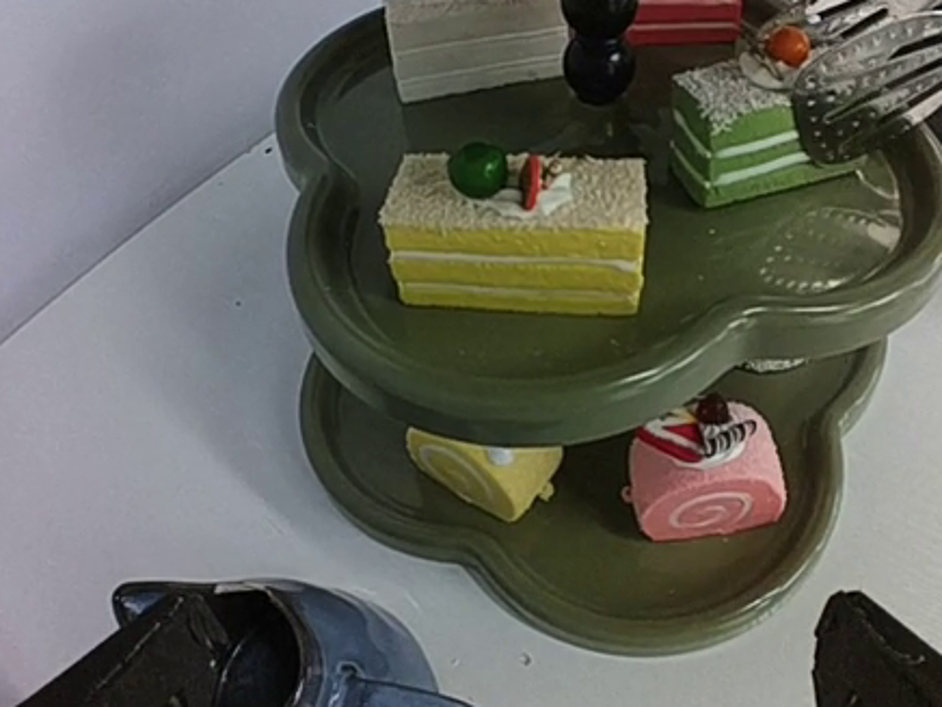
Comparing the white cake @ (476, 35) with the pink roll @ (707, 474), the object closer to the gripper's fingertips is the pink roll.
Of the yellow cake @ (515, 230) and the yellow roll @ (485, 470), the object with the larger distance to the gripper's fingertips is the yellow roll.
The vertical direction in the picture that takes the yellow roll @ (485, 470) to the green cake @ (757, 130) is up.
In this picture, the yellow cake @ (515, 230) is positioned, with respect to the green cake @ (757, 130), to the left.
